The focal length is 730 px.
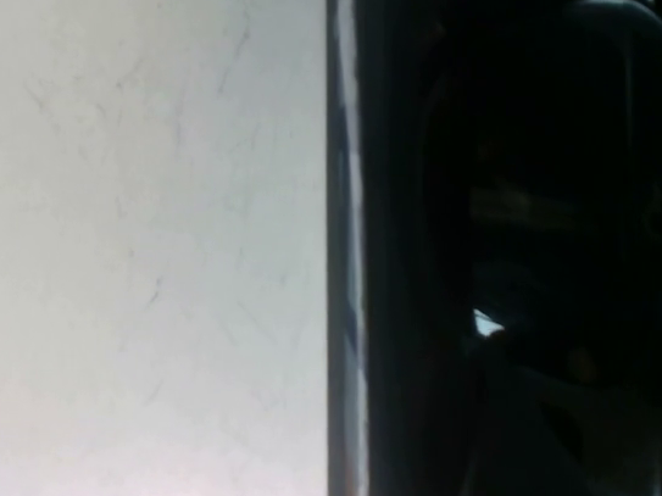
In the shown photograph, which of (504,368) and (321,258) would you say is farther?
(321,258)

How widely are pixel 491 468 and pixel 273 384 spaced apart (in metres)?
0.068

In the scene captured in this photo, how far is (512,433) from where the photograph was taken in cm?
8.7

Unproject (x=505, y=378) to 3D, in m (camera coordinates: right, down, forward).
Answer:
(0.024, 0.018, 0.102)

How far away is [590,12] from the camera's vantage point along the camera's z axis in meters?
0.122

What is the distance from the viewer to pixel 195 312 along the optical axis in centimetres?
13.7

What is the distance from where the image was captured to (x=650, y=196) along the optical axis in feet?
0.410

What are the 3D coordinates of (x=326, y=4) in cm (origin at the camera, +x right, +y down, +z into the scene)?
(-0.1, -4.3, 13.0)

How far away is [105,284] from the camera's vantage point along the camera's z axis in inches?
5.32

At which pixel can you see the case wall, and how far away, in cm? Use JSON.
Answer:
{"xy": [343, 266], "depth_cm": 13.7}

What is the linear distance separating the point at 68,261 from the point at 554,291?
0.086 meters

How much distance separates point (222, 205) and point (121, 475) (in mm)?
56

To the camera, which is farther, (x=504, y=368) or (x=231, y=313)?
(x=231, y=313)

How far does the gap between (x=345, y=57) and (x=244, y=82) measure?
18 millimetres

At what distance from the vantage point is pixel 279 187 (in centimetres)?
13.4

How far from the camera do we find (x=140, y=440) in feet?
0.460

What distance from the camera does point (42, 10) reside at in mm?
127
